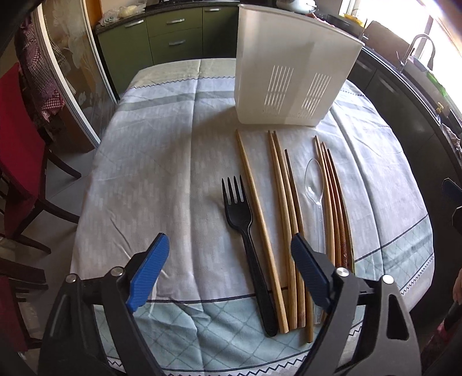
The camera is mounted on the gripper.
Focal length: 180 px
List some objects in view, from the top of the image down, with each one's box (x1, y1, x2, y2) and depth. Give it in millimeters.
white plastic basket: [234, 5, 364, 126], 150 mm
green kitchen cabinet: [149, 28, 202, 64], 1125 mm
wooden chopstick: [236, 130, 289, 333], 139 mm
wooden chopstick: [268, 131, 297, 330], 134 mm
wooden chopstick: [273, 131, 305, 327], 147 mm
wooden chopstick: [314, 136, 335, 265], 165 mm
wooden chopstick: [321, 142, 342, 267], 155 mm
wooden chopstick: [285, 149, 314, 343], 129 mm
wooden chopstick: [327, 149, 355, 273], 155 mm
wooden chopstick: [327, 149, 348, 268], 161 mm
clear plastic spoon: [305, 158, 325, 325], 200 mm
black plastic fork: [222, 176, 278, 337], 176 mm

